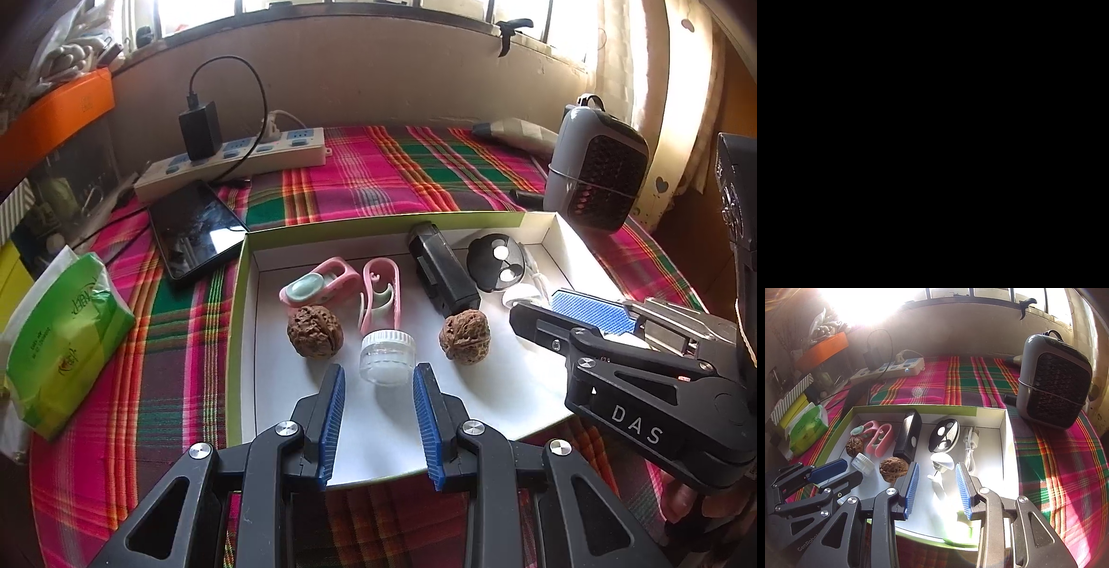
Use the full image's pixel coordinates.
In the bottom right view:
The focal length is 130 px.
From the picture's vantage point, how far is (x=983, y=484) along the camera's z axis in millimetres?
126

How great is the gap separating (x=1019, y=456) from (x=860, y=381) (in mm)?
451

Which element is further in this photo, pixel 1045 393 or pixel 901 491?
pixel 1045 393

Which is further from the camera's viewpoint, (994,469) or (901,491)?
(994,469)

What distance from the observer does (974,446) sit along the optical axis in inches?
5.87

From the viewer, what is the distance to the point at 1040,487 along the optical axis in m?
0.11

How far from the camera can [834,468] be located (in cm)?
12.0

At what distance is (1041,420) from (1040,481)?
3.53 inches

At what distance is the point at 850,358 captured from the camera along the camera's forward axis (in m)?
0.43

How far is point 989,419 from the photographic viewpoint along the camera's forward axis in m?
0.16

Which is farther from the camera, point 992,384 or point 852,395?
point 852,395

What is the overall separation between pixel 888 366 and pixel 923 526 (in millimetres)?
390

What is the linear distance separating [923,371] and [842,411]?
237 mm

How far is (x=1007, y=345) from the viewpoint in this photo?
0.33m

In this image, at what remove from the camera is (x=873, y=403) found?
10.01 inches

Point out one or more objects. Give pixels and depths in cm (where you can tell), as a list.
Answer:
- white cable [970, 443]
- grey heater [1053, 383]
- black-and-white round remote [944, 436]: 14.8 cm
- white lid [863, 462]: 13.8 cm

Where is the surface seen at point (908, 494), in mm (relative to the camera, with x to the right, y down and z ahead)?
(-18, 41, 79)

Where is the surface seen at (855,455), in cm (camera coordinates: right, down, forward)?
(-11.2, 3.2, 15.7)
